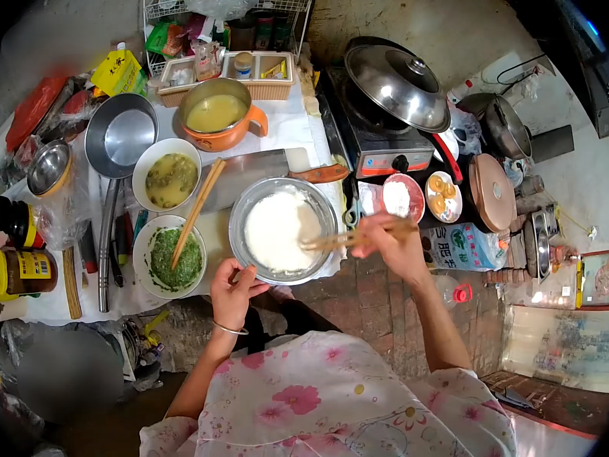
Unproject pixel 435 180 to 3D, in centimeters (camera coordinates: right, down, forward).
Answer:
(44.6, -16.7, 69.7)

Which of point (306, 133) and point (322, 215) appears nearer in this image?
point (322, 215)

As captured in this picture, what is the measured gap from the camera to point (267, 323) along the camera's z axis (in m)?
1.190

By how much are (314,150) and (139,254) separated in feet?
1.331

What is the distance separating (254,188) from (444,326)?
0.372 meters

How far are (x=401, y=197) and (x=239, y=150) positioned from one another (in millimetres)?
485

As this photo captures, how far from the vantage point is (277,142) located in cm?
47.3

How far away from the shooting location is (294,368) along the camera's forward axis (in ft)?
0.999

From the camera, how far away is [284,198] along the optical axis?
43.0cm

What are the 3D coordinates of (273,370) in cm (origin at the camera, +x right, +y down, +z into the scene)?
(-4.7, 21.0, 30.1)

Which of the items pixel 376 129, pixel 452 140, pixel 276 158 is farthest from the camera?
pixel 452 140

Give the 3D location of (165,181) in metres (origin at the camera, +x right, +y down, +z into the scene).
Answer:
(-0.259, -0.091, 0.375)

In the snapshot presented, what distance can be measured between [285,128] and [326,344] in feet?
1.426

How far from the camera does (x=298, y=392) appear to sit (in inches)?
10.30

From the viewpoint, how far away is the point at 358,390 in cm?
23.3

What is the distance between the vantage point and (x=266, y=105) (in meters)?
0.480

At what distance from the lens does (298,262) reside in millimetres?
424

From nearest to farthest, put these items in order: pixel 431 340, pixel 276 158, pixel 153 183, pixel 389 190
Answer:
pixel 431 340, pixel 153 183, pixel 276 158, pixel 389 190

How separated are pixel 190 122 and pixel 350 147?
0.399 meters

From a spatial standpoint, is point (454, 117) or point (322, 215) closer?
point (322, 215)

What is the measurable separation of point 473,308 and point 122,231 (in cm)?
243.2

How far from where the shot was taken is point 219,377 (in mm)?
253

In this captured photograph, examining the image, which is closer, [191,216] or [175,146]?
[191,216]
